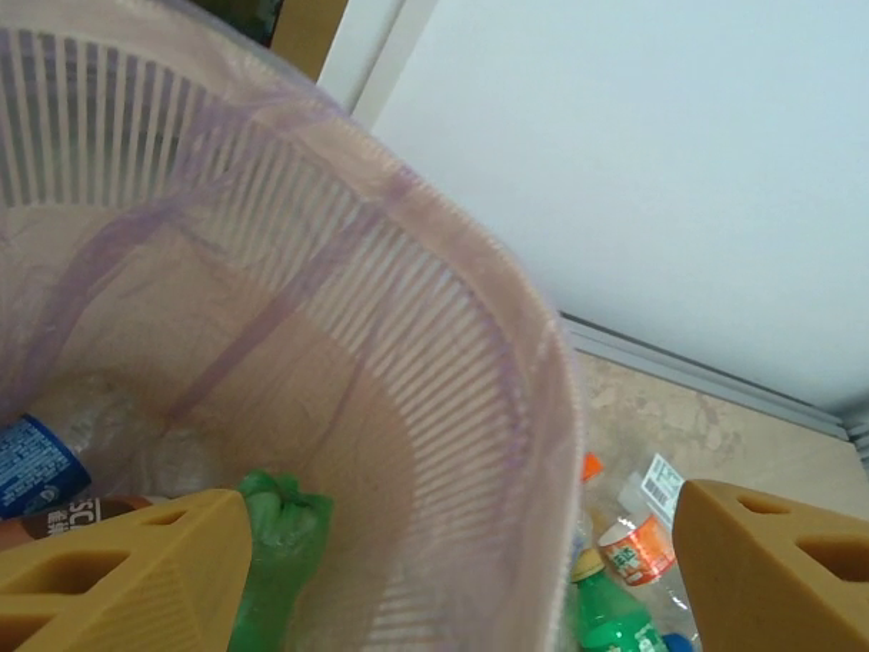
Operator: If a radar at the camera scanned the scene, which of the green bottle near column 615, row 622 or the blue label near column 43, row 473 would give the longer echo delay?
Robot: The green bottle
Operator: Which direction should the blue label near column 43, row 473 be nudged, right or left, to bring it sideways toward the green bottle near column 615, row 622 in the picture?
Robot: Right
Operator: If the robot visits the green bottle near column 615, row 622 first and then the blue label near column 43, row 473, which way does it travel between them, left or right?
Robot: Left
